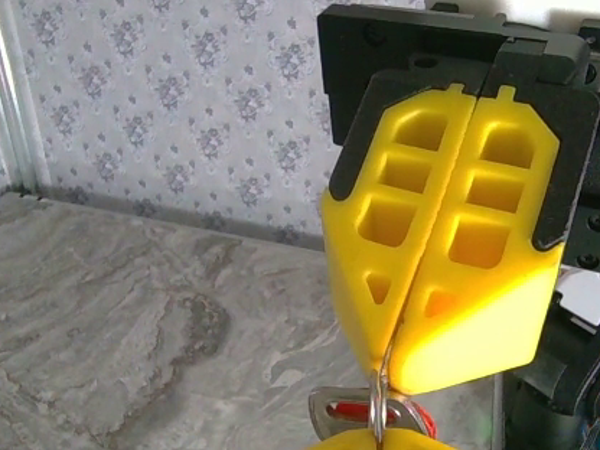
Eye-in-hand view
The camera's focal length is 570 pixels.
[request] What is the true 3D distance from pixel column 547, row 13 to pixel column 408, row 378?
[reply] 4.0 inches
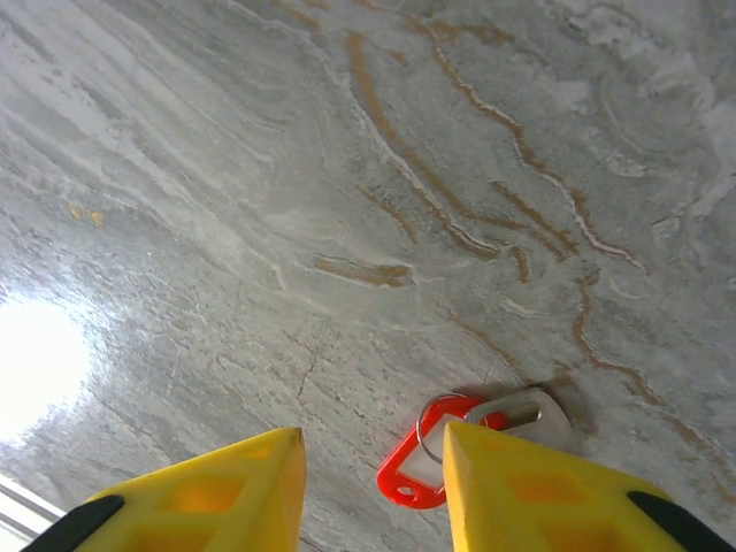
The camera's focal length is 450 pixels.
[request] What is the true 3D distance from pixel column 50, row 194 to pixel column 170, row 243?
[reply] 1.5 inches
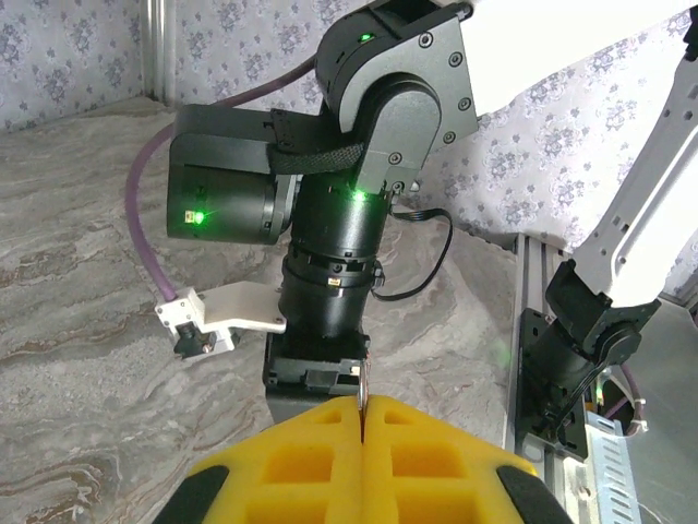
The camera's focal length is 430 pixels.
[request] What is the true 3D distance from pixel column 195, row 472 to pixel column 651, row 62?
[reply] 28.2 inches
